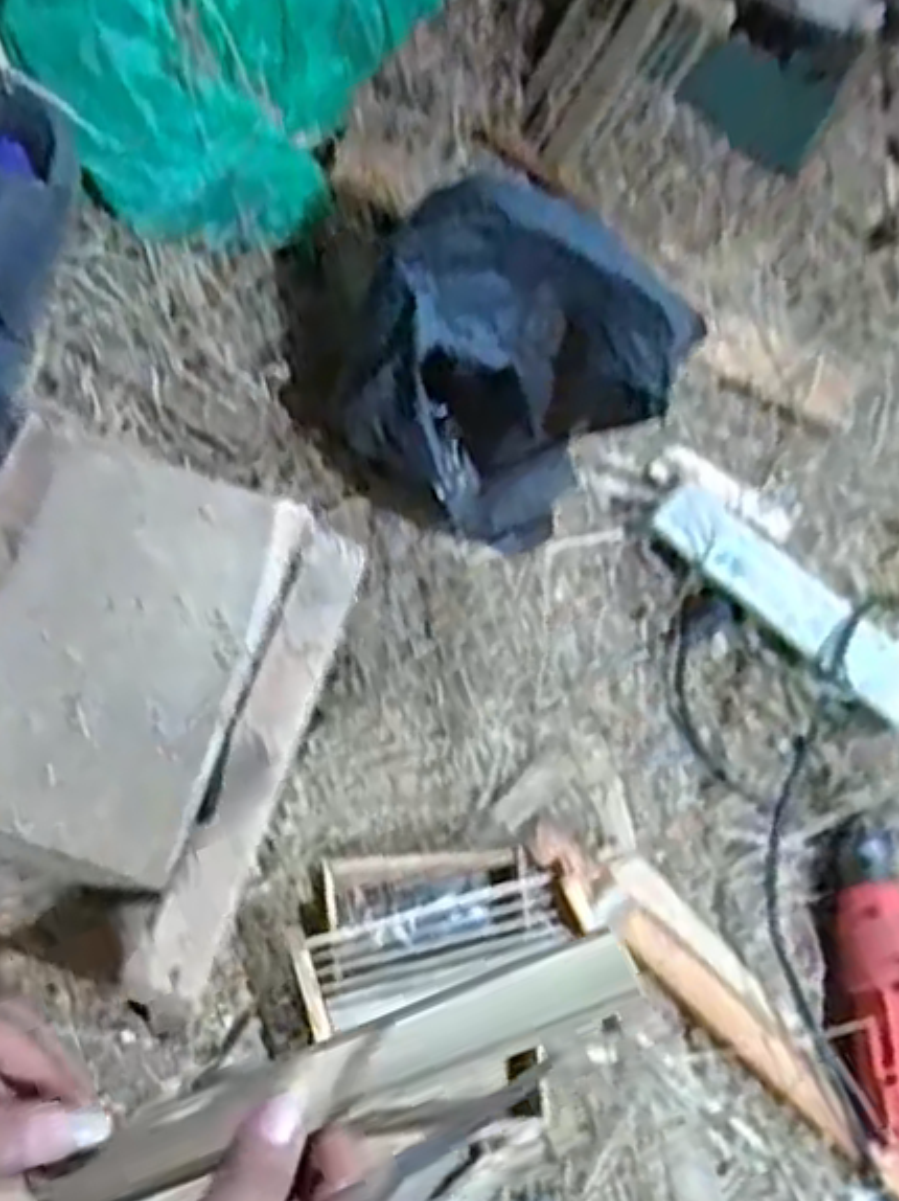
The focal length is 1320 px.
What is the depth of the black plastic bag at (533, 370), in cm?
75.7
